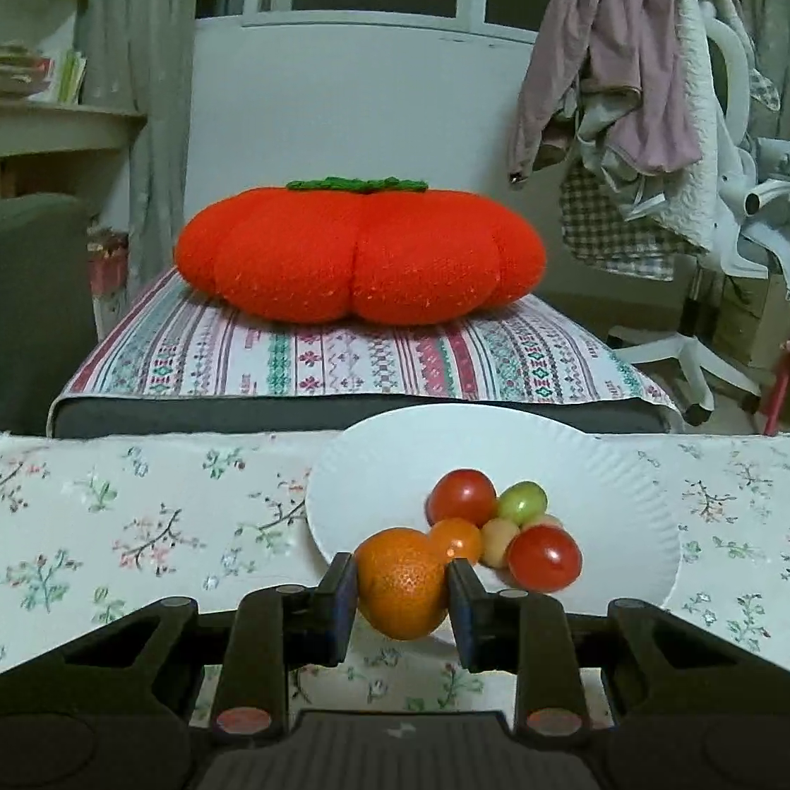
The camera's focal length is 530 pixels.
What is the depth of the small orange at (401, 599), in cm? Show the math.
Real size ≈ 3.1 cm
Endpoints: (401, 529), (401, 640)
Size in pixels = 640 - 529 = 111 px
Depth = focal length × real size / size in pixels = 530 × 3.1 / 111 = 14.8 cm
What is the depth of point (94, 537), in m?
0.271
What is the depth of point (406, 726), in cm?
6.0
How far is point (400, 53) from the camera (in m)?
1.410
